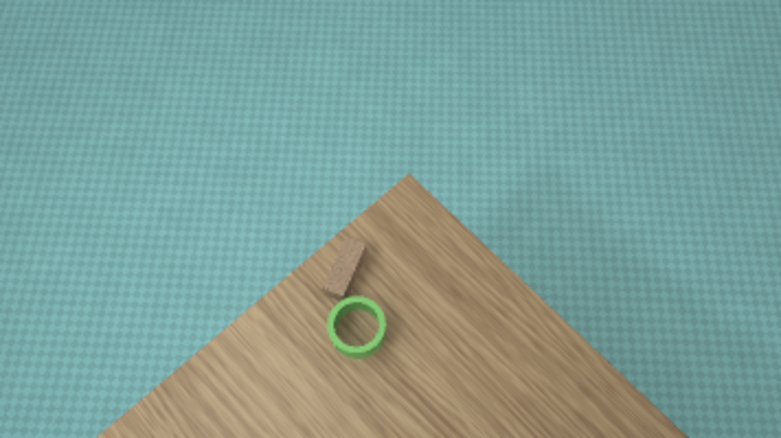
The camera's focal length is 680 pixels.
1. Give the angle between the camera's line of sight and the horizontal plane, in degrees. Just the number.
67
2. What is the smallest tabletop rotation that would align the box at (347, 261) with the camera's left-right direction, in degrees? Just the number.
68
